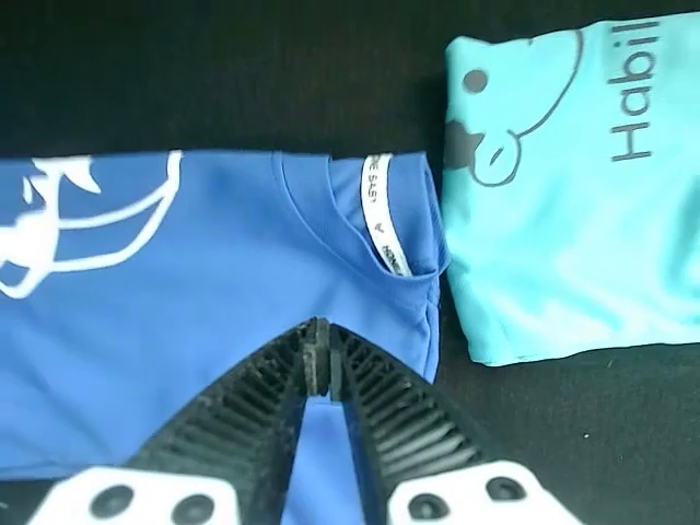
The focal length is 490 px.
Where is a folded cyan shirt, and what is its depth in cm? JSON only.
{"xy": [569, 209], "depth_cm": 21.4}
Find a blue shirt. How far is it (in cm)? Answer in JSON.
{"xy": [165, 284], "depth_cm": 23.5}
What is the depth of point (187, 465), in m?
0.082
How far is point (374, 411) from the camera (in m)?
0.098
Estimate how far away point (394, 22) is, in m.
0.230
